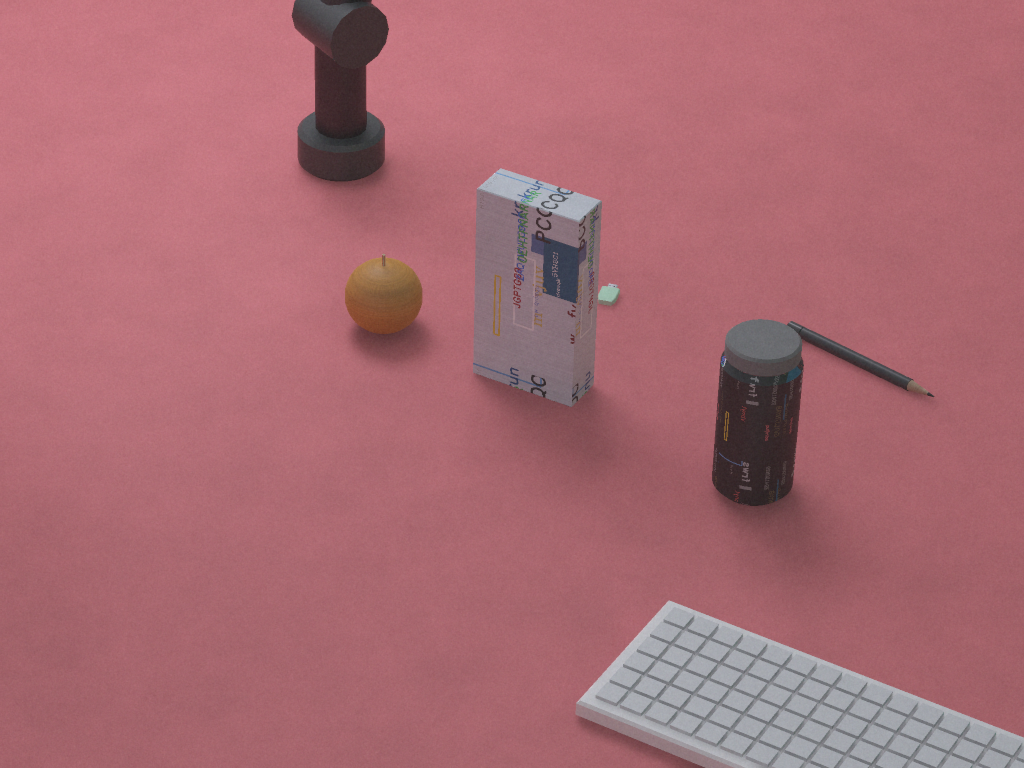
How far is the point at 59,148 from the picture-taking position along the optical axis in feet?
9.010

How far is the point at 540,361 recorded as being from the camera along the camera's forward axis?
2442 mm

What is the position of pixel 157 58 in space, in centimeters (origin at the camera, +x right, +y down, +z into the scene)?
(-31.9, -29.3, 287.8)

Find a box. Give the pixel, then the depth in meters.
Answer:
(536, 286), 2.406 meters

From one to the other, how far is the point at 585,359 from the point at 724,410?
0.166m

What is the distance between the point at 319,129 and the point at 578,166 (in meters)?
0.225

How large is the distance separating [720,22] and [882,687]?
3.156 ft

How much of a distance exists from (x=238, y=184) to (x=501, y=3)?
39.7 cm

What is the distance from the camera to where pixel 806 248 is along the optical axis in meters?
2.643

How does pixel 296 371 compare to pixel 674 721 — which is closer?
pixel 674 721

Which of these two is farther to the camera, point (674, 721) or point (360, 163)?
point (360, 163)

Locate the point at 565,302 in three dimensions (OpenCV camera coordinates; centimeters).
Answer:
(4.0, -6.1, 239.9)

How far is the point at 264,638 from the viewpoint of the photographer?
2.217 metres

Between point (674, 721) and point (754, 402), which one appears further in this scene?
point (754, 402)

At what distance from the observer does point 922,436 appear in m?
2.430

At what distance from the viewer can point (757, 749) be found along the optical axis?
2.109m

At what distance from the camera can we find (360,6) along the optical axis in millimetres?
2627

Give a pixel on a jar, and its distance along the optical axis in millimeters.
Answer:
(758, 412), 2298 millimeters

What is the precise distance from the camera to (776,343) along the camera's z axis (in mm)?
2293
